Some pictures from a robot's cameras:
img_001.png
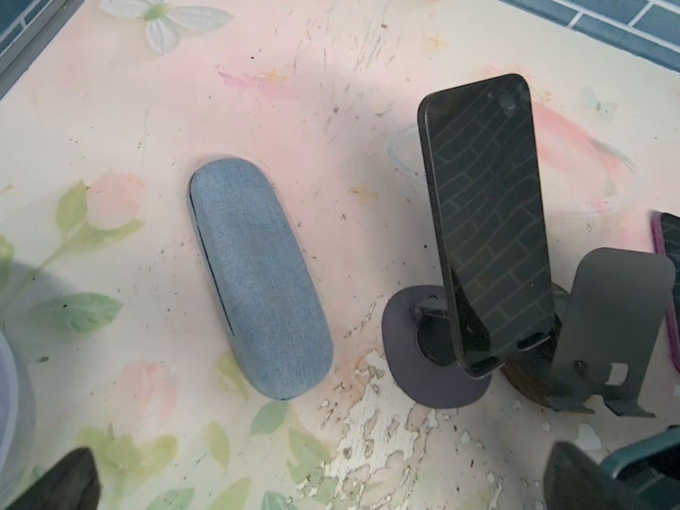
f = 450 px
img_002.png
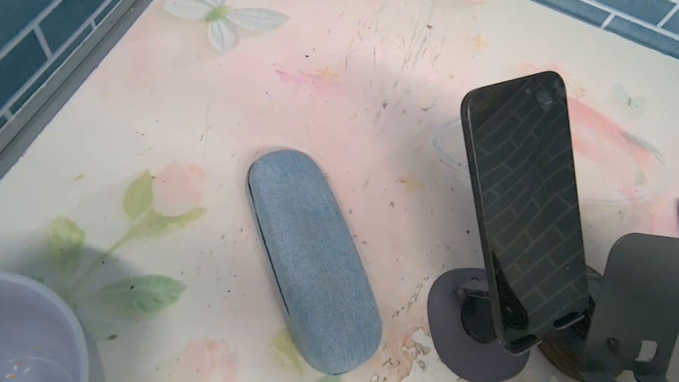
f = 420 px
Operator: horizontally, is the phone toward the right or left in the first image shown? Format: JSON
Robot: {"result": "right"}
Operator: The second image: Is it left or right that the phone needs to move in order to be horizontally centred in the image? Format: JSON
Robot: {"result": "left"}
